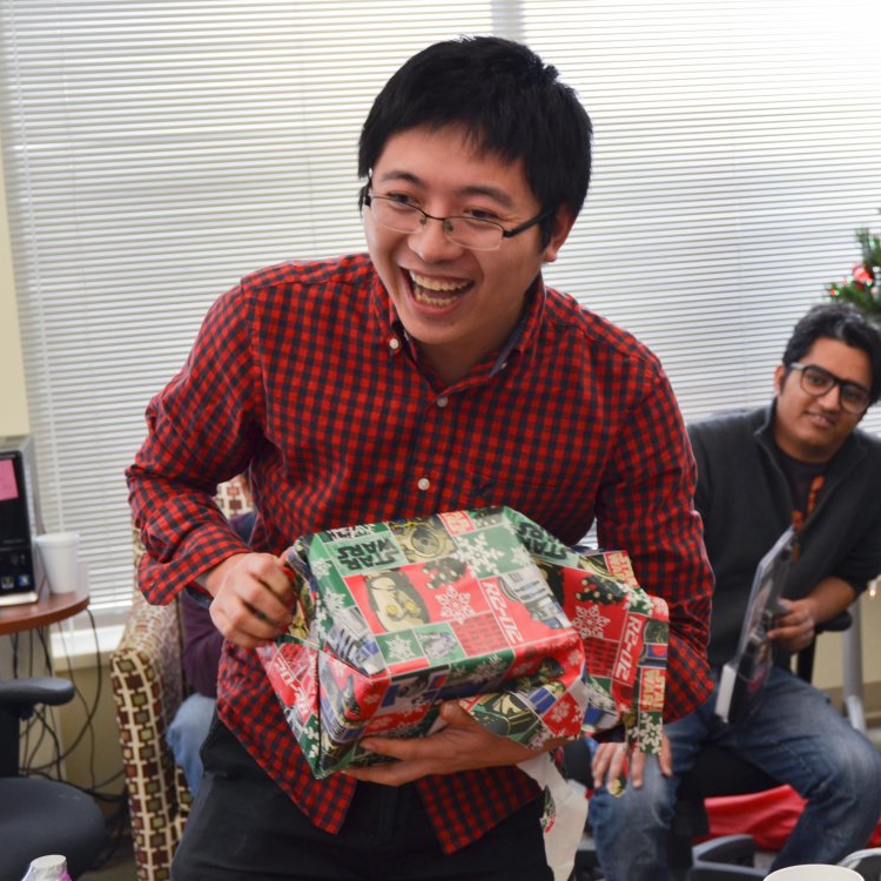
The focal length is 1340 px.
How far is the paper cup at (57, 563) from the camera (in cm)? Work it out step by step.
Endpoints: (58, 532), (57, 595)
Real size ~ 14.5 cm
Size in pixels = sqrt((58 - 57)**2 + (595 - 532)**2) = 63 px
Depth = focal length * real size / size in pixels = 1340 * 14.5 / 63 = 308.4 cm
